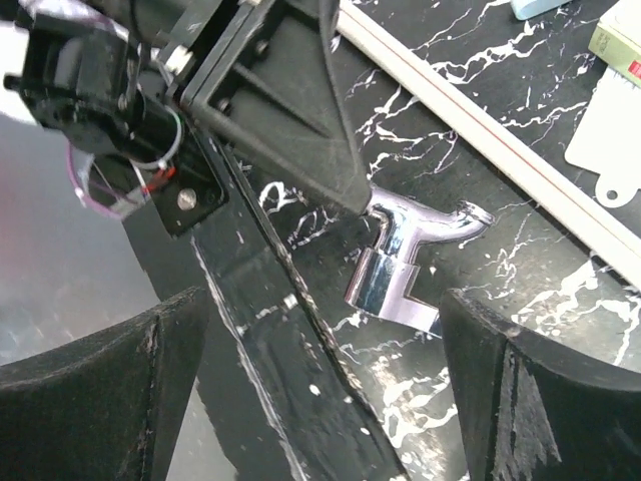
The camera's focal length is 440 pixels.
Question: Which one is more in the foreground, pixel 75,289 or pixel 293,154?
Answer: pixel 293,154

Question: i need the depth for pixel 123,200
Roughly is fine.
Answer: 45 cm

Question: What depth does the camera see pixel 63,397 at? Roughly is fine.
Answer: 7 cm

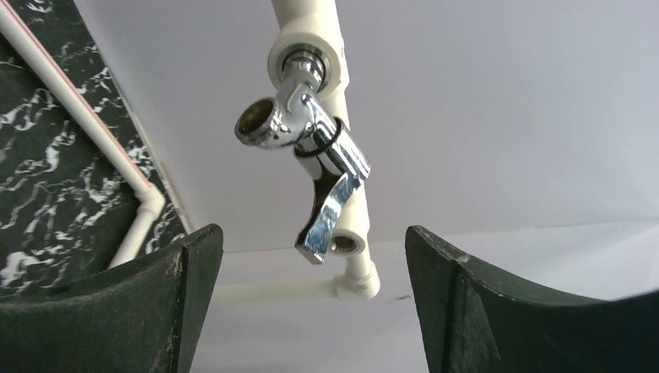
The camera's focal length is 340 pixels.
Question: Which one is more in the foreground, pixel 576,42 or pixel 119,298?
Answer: pixel 119,298

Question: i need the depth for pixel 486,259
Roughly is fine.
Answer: 65 cm

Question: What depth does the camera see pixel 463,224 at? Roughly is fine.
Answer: 70 cm

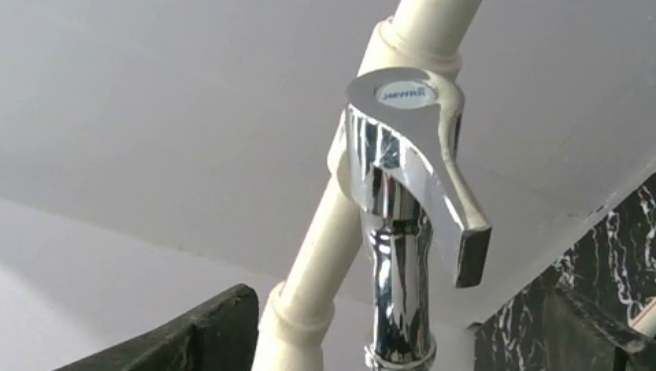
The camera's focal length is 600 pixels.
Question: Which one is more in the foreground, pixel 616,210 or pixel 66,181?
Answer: pixel 616,210

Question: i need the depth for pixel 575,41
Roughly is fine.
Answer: 58 cm

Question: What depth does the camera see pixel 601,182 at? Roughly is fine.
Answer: 70 cm

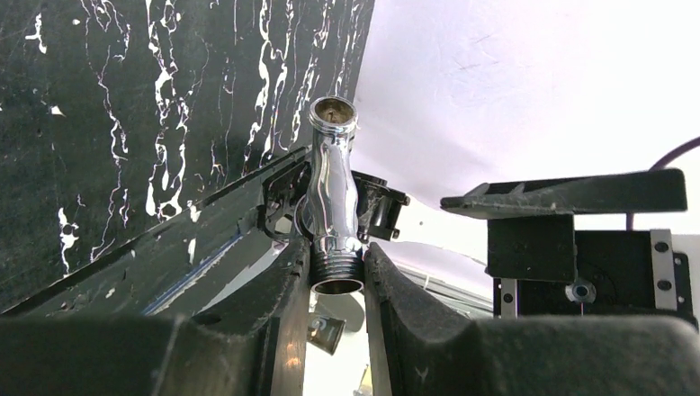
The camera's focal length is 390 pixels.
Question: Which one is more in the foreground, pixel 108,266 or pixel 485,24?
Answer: pixel 108,266

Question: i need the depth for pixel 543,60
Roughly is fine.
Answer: 66 cm

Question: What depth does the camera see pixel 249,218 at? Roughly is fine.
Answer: 45 cm

